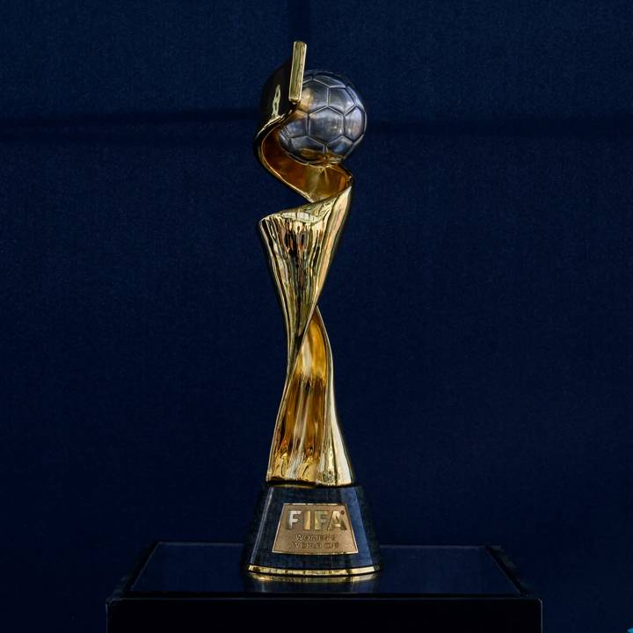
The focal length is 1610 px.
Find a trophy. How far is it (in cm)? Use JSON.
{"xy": [301, 265], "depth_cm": 140.9}
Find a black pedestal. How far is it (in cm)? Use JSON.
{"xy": [322, 602], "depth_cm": 130.9}
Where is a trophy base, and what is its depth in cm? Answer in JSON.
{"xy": [311, 533], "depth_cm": 138.4}
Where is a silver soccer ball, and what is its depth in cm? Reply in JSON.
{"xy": [324, 120], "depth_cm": 138.2}
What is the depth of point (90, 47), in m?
1.750
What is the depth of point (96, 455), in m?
1.745
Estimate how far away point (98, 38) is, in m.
1.751
